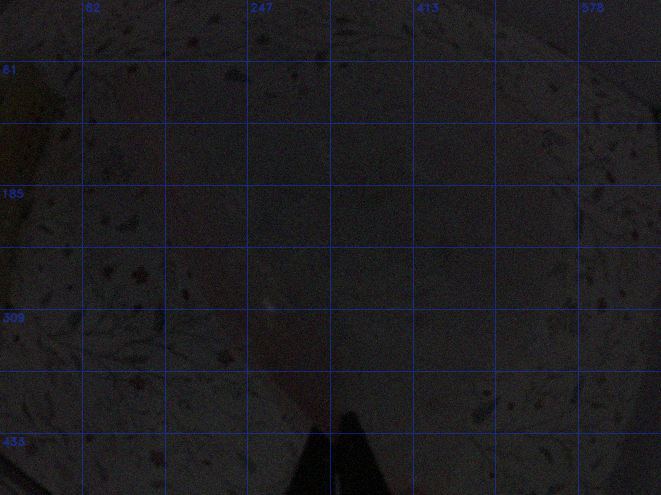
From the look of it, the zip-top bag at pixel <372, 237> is 29.0 cm from the camera.
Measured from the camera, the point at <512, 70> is 33.4 cm away.
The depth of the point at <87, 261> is 27.7 cm.
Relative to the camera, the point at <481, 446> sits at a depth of 26.3 cm.
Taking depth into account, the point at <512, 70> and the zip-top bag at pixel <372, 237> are 26.5 cm apart.
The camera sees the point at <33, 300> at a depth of 26.7 cm.
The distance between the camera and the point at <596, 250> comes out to 30.0 cm.
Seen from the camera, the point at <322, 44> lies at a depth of 32.7 cm.
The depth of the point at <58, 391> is 25.3 cm.
